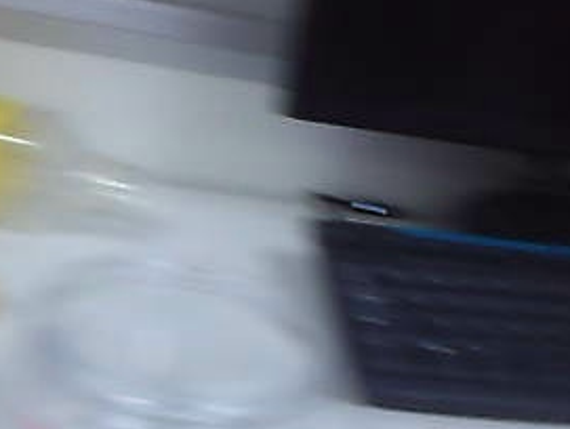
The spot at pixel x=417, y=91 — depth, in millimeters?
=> 521 mm
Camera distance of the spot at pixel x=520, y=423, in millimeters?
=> 419 mm
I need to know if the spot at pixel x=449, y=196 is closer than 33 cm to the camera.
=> Nope
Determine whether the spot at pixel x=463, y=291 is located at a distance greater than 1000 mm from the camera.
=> Nope
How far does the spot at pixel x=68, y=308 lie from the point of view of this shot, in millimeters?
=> 308 mm
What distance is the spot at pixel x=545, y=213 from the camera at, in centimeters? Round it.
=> 59 cm
